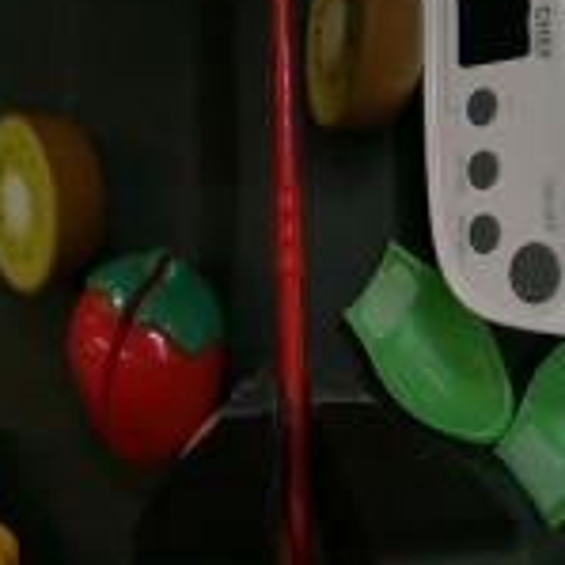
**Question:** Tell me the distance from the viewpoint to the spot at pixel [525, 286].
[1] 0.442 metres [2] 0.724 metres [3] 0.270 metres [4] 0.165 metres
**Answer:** 4

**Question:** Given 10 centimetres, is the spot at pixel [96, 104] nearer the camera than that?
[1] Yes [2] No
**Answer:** 2

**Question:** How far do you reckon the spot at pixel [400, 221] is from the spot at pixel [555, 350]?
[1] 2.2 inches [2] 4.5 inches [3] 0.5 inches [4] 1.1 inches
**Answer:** 1

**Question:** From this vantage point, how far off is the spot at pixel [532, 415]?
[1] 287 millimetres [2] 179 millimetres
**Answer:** 2

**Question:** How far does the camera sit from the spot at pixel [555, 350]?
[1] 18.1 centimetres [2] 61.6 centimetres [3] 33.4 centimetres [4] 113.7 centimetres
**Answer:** 1

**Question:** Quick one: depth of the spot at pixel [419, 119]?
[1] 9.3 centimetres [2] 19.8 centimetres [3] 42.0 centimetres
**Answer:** 2

